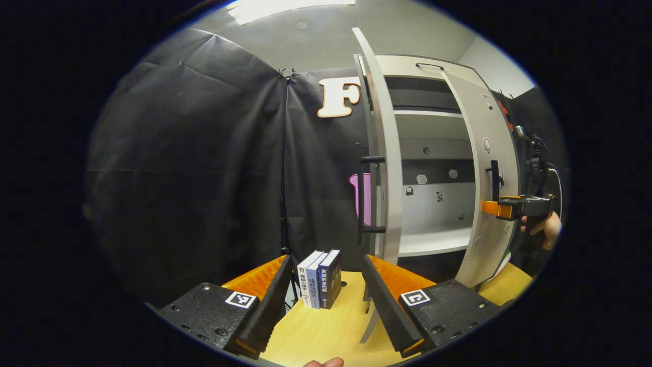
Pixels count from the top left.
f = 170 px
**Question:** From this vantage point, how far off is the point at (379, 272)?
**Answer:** 106 mm.

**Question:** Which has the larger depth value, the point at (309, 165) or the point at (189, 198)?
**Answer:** The point at (309, 165).

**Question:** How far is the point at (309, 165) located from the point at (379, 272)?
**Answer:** Just about 724 mm.

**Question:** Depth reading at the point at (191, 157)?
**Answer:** Roughly 362 mm from the viewpoint.

